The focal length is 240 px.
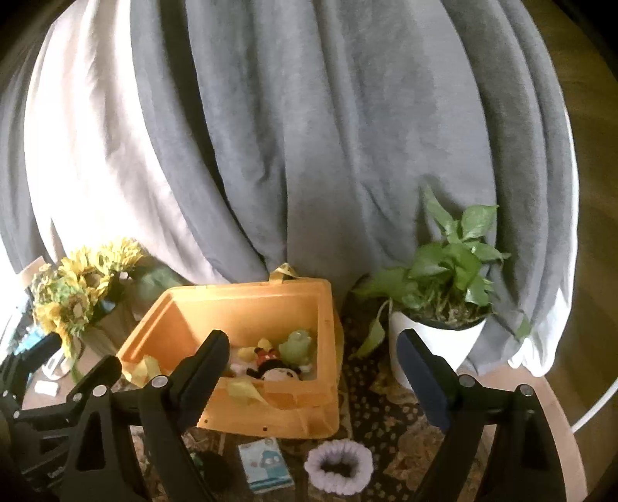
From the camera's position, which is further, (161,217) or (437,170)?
(161,217)

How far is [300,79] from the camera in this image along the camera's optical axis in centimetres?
20.8

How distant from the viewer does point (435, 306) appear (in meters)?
0.27

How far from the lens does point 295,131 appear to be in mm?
243

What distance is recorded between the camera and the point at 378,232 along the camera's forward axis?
1.351 feet

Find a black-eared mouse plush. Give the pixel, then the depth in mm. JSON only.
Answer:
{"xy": [276, 373], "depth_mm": 297}

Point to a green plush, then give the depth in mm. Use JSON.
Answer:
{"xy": [296, 344], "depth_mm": 351}

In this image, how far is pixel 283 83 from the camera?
8.57 inches

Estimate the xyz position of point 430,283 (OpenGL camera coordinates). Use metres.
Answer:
(0.135, -0.021, -0.252)

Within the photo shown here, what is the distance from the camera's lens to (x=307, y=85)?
21.3 cm

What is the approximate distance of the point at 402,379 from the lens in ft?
1.04

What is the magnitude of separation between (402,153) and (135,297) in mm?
487

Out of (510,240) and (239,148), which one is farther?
(239,148)

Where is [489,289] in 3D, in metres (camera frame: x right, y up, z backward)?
(0.200, -0.027, -0.214)

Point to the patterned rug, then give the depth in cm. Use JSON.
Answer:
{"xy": [379, 417], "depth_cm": 28.0}

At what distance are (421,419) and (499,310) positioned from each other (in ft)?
0.65

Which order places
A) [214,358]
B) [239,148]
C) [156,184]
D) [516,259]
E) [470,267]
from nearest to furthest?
[214,358] → [470,267] → [516,259] → [239,148] → [156,184]

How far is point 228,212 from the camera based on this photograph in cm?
33.6

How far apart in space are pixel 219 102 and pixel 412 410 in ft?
1.67

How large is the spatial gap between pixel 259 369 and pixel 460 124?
0.43m
